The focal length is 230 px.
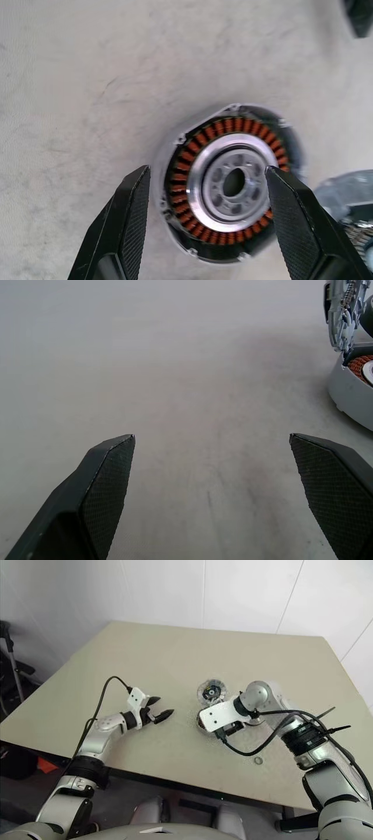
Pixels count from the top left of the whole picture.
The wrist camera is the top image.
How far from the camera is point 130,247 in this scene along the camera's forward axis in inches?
2.75

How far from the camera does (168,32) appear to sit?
0.139 m

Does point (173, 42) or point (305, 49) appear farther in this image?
point (305, 49)

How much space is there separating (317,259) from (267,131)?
0.088 m

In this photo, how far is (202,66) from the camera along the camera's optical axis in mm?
148

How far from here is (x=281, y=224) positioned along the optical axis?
88mm

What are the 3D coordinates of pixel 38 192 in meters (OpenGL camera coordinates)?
(-0.077, -0.028, -0.121)

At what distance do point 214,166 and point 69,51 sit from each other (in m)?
0.099

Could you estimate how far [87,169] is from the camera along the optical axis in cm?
12.8

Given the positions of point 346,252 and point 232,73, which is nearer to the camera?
point 346,252

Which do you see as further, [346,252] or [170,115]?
[170,115]

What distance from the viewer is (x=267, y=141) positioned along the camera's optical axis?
0.137m

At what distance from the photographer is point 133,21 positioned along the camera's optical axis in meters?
0.131

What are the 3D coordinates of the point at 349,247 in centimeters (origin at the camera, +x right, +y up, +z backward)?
(4.5, -3.0, -6.2)

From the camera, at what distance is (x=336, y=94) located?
0.608 feet

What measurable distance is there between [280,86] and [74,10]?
14.0cm

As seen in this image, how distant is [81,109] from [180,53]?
0.067 metres
